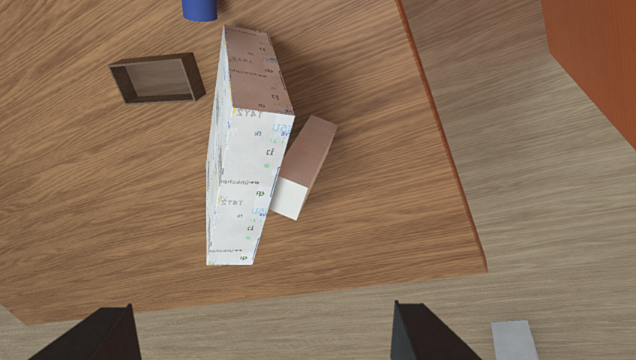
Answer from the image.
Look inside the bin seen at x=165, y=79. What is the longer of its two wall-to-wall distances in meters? 0.095 m.
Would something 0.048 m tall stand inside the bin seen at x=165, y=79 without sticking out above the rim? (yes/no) No.
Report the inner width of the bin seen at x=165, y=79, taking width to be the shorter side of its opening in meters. 0.044 m.
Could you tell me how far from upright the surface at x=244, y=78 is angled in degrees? 0°.
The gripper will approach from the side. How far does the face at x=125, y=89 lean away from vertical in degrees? 0°.
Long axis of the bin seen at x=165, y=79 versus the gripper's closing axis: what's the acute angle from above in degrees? 10°.
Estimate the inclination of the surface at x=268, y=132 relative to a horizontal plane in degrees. 28°.
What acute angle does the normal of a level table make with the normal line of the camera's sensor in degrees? 37°.
